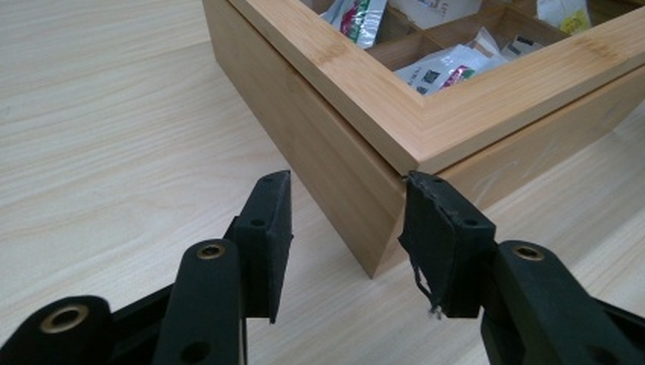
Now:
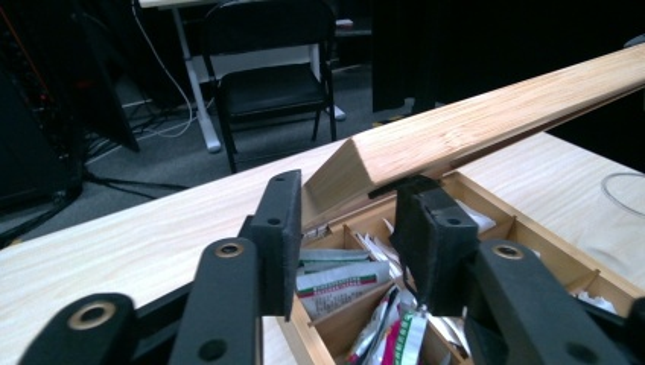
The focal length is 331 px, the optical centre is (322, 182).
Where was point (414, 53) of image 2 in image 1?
out of view
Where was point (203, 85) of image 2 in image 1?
out of view
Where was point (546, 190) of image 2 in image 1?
out of view
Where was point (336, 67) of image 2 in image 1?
out of view
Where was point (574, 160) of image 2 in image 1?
out of view
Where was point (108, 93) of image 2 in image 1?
out of view
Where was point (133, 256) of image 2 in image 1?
[53, 24]
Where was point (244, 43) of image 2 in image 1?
out of view
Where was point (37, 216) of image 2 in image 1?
out of view
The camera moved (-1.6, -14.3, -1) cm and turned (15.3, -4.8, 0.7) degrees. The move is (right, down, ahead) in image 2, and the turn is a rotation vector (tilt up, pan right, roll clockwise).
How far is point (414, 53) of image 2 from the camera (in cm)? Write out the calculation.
In image 1: out of view, so can't triangulate
Depth by eye ~ 162.0 cm
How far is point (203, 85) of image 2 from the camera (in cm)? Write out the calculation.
In image 1: out of view, so can't triangulate
Depth by eye ~ 196.0 cm
